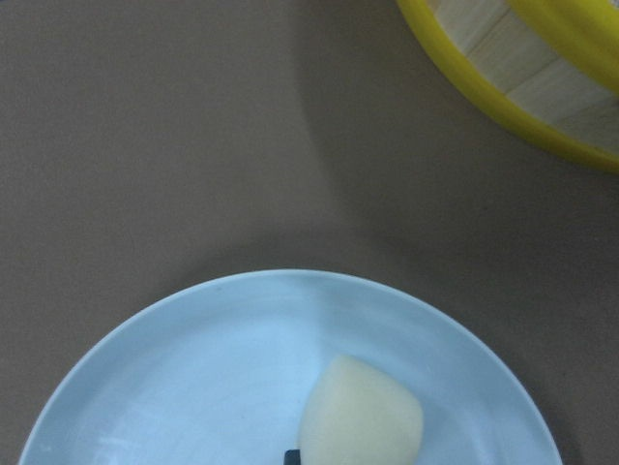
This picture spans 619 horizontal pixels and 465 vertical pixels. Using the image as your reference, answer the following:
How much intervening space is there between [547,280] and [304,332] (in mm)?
95

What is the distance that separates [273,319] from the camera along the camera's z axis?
0.516 ft

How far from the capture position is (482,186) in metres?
0.169

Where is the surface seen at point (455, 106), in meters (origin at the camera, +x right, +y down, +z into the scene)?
(0.055, -0.048, 0.168)

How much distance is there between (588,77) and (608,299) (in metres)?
0.100

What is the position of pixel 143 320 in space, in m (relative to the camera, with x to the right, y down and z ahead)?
(-0.054, 0.028, 0.147)

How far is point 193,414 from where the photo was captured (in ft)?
0.529

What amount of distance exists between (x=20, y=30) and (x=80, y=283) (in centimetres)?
9.8

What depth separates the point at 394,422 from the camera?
15.3 centimetres

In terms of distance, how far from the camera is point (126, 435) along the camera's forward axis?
159mm

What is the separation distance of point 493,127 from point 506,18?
0.200ft

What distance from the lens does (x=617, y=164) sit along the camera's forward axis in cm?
14.9

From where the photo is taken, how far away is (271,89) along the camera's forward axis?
167 mm

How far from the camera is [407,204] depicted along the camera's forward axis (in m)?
0.167

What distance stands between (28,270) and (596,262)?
0.706ft

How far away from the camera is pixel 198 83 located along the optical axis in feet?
0.551

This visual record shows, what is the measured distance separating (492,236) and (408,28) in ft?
0.276

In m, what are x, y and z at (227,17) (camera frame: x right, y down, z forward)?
(-0.031, -0.081, 0.169)
